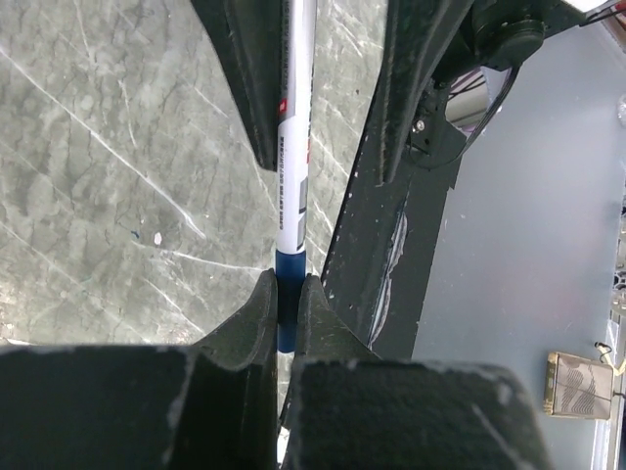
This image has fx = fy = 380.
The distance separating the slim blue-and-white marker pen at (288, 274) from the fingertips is 20 mm.
